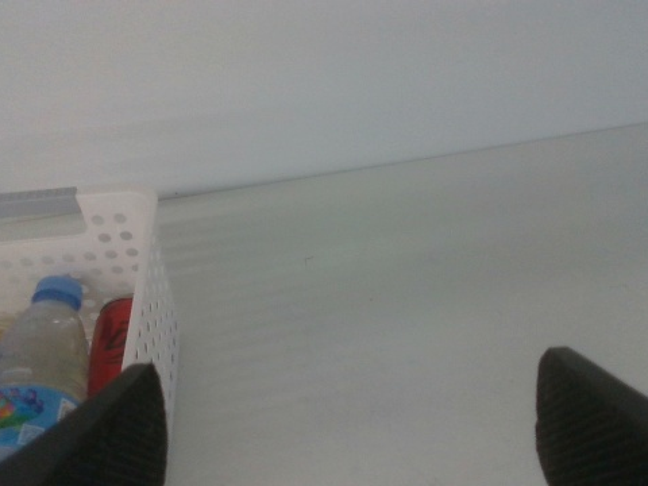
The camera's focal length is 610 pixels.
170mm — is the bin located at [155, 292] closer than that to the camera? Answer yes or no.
no
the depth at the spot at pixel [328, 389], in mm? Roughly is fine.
462mm
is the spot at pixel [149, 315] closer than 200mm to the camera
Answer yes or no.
no
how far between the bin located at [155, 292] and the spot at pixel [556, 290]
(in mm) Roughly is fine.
325mm
